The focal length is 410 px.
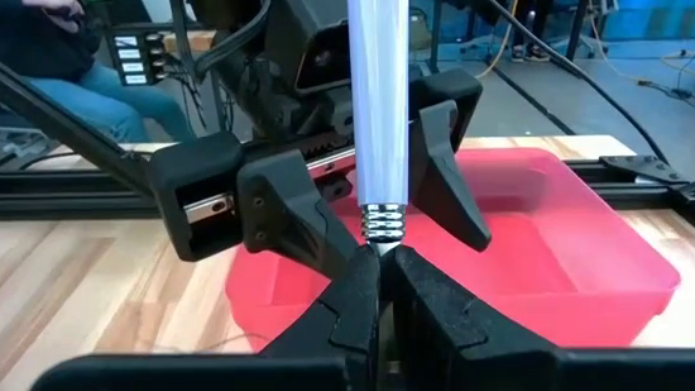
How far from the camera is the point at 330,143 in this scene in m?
0.215

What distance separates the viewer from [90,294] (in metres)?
0.316

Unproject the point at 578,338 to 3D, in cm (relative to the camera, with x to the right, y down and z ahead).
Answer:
(13.4, 8.3, 23.4)

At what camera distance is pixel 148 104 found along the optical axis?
4.982 feet

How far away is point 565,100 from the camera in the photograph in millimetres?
3294

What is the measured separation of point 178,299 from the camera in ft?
1.012

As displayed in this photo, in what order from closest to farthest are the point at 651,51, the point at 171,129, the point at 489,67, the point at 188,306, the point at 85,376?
1. the point at 85,376
2. the point at 188,306
3. the point at 171,129
4. the point at 489,67
5. the point at 651,51

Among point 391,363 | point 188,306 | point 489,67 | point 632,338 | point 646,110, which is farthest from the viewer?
point 489,67

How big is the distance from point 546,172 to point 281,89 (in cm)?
26.1

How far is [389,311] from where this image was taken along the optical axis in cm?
9.5

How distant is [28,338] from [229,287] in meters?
0.170

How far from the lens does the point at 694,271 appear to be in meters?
0.319

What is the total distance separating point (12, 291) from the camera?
320 mm

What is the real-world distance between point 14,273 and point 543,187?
1.495 ft

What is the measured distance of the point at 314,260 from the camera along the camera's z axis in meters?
0.189

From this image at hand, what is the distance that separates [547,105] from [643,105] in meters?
0.736

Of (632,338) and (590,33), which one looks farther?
(590,33)

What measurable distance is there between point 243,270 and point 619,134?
3.092 meters

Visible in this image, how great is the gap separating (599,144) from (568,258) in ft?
0.934

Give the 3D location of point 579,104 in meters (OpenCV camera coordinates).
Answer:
(1.828, -0.717, 3.195)

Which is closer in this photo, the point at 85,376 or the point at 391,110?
the point at 85,376

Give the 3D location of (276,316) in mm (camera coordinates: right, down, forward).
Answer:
(-37, 63, 213)

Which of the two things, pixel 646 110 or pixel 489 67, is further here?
pixel 489 67
